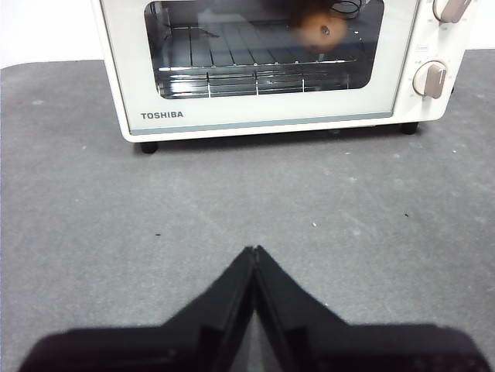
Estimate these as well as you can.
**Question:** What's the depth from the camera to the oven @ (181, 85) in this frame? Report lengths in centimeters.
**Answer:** 34.6 centimeters

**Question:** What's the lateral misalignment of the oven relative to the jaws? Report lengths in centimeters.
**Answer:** Left 7.2 centimeters

